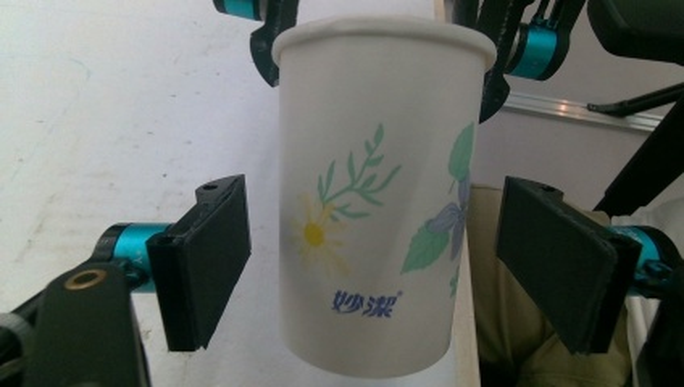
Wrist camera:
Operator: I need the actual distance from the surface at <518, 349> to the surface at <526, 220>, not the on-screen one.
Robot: 28.2 cm
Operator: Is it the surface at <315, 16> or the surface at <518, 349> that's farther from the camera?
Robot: The surface at <315, 16>
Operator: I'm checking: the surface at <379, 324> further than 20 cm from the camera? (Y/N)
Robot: N
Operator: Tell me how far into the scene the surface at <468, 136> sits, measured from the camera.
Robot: 9.0 cm
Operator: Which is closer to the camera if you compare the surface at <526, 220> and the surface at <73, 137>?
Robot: The surface at <526, 220>
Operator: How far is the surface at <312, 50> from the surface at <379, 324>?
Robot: 7.0 cm
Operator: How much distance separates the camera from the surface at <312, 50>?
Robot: 8.4 cm
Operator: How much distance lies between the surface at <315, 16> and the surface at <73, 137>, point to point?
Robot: 24.5 cm
